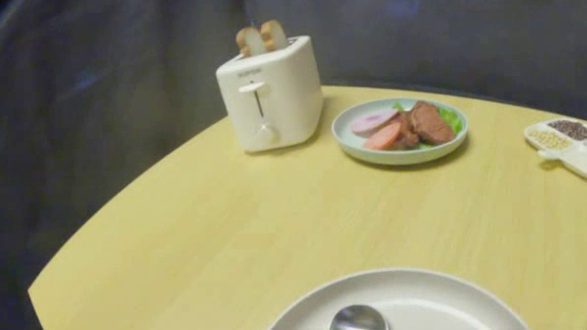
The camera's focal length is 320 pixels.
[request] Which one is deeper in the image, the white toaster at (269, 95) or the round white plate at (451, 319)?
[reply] the white toaster
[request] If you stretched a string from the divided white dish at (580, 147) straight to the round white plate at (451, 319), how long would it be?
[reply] 37.5 centimetres
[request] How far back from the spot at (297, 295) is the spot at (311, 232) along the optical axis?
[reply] 6.8 centimetres
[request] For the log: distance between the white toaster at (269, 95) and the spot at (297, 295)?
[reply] 31.7 centimetres
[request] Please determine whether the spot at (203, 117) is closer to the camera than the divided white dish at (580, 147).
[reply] no
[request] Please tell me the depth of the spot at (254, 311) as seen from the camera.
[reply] 27.2 centimetres
